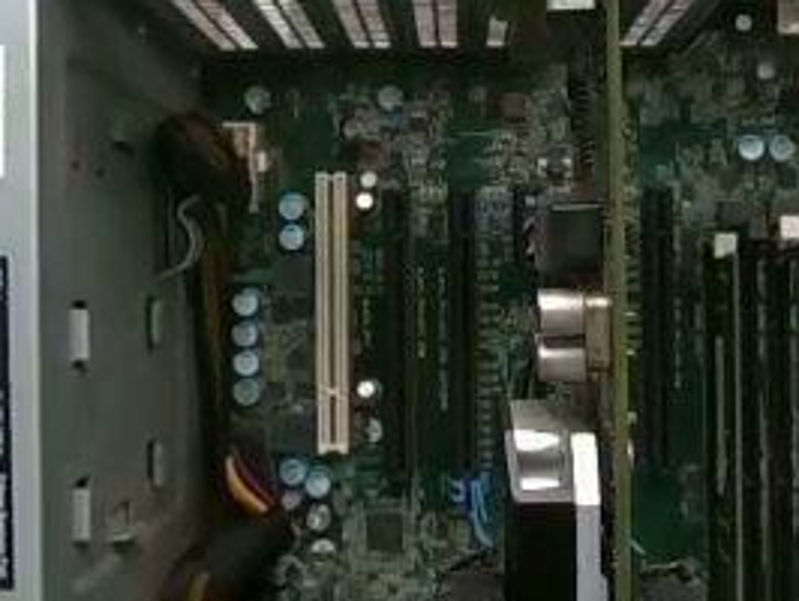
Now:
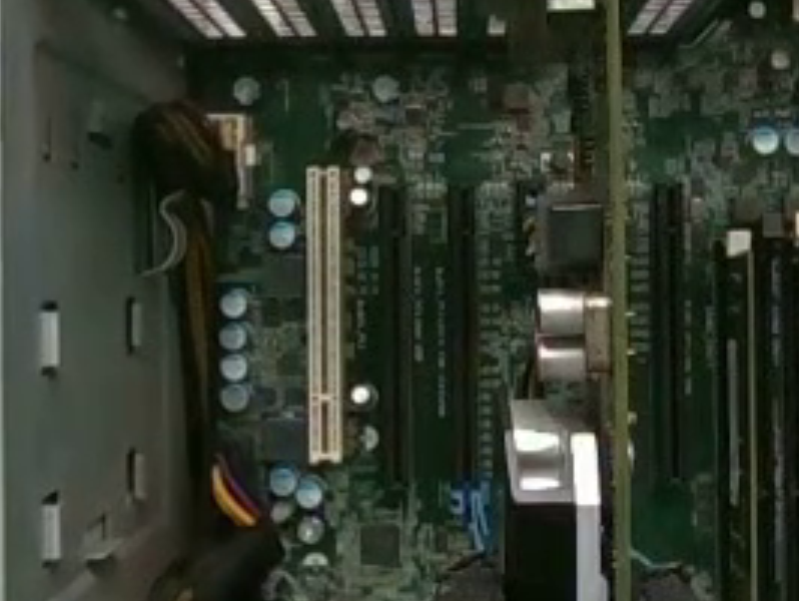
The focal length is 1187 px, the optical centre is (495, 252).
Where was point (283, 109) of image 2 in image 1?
[293, 117]
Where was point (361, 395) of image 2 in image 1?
[367, 389]
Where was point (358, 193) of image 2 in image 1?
[364, 197]
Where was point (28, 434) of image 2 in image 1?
[61, 422]
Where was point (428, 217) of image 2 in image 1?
[430, 220]
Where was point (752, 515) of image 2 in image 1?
[738, 503]
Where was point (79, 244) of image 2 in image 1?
[105, 247]
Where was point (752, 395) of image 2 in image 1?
[739, 389]
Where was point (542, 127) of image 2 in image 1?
[539, 134]
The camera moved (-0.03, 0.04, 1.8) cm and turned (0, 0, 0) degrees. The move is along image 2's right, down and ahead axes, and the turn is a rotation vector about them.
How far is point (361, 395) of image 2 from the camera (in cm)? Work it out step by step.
Same point in image 1: (367, 389)
Lens distortion: small
Corrected for the turn = (367, 389) rotated by (0, 0, 0) degrees = (367, 389)
Disparity in x = 367 - 361 = 6 px, too small to triangulate
Depth: about 34.8 cm
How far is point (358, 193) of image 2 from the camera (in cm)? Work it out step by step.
Same point in image 1: (364, 197)
Lens distortion: small
Corrected for the turn = (364, 197) rotated by (0, 0, 0) degrees = (364, 197)
Disparity in x = 364 - 358 = 6 px, too small to triangulate
Depth: about 34.9 cm
